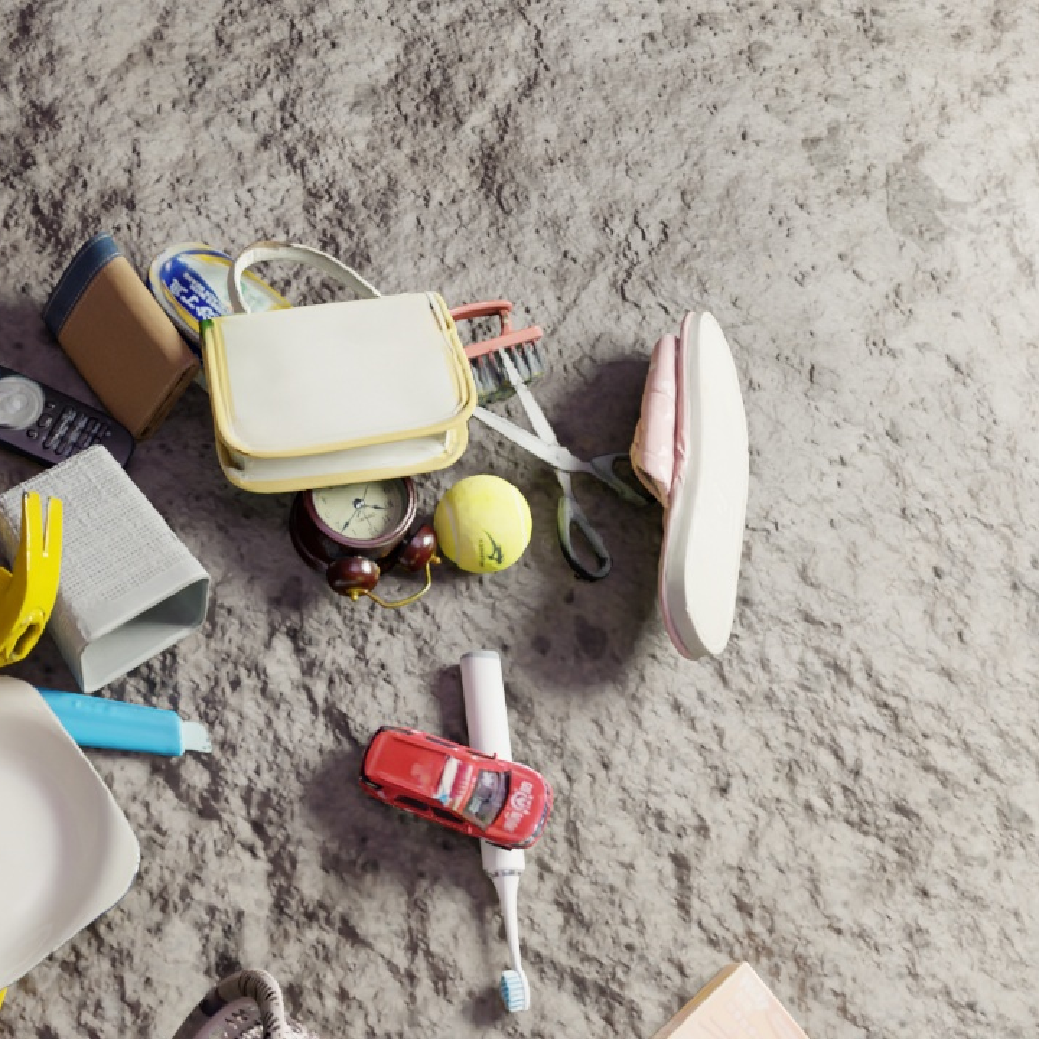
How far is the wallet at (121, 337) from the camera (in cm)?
87.9
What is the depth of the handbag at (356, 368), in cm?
86.3
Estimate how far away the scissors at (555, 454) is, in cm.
91.7
